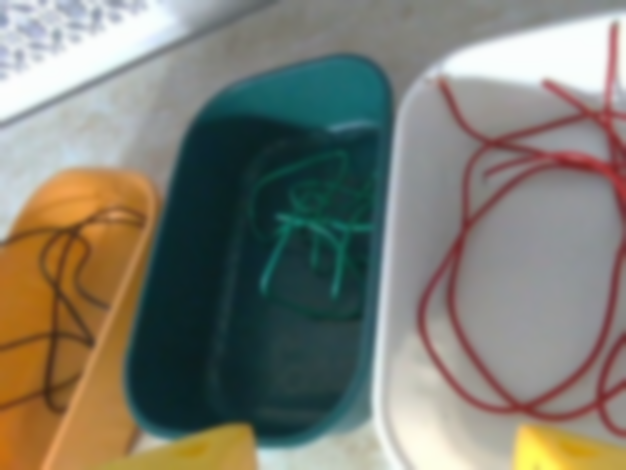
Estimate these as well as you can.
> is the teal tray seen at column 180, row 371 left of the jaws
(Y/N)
Y.
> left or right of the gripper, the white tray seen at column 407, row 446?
Right, as far as I can tell.
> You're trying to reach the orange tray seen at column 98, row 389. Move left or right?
Left, judging by the image.
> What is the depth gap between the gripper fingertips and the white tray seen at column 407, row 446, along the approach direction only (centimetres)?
Looks like 9.6 centimeters.
